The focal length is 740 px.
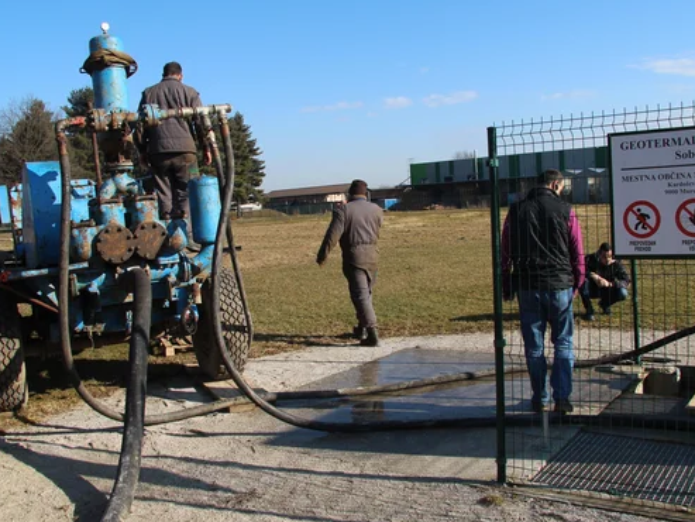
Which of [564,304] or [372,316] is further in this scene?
[372,316]

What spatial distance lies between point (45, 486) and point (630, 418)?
3988mm

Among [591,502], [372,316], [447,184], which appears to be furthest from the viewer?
[447,184]

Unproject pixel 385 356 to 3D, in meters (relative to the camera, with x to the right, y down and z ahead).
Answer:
(0.43, 1.06, 8.19)

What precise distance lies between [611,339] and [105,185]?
5718 mm

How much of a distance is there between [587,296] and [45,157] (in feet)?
117

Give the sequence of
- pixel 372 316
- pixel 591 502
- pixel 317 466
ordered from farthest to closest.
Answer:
pixel 372 316
pixel 317 466
pixel 591 502

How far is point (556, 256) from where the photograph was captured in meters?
5.42

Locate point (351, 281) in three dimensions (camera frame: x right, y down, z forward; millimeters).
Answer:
(53, 247, 8897)

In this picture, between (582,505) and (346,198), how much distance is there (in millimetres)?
6176

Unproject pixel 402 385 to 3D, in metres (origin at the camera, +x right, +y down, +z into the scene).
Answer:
(0.50, 1.13, 6.66)

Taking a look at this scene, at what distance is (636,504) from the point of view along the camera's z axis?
3.98 m

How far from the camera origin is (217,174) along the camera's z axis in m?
5.81

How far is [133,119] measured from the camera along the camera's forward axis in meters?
5.93

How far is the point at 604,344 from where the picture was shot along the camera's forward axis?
8.18 m

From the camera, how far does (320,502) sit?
4.28 metres

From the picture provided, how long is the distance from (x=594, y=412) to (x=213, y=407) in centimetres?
303

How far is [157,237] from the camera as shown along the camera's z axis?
20.4 ft

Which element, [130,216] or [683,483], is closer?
[683,483]

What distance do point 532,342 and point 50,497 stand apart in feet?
11.3

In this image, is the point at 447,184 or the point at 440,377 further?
the point at 447,184

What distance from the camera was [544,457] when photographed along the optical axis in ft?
15.6

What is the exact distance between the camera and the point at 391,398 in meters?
6.45
